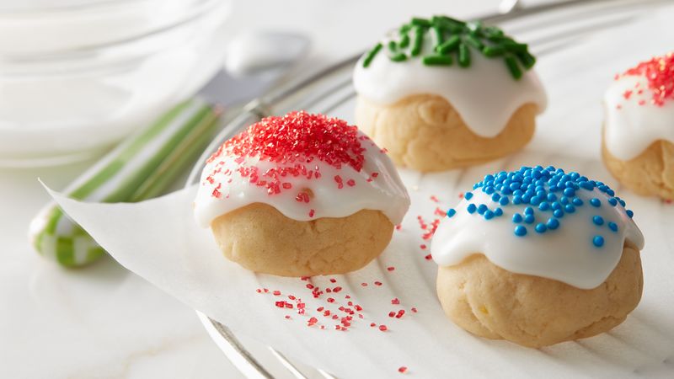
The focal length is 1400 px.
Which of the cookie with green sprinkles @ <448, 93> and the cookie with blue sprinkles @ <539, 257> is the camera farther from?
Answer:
The cookie with green sprinkles
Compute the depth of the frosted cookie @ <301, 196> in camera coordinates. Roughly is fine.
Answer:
26 centimeters
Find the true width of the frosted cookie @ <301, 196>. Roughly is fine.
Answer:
4 centimeters
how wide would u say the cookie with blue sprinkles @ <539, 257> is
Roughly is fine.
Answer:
4 centimeters
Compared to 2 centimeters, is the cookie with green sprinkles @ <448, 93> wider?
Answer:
Yes
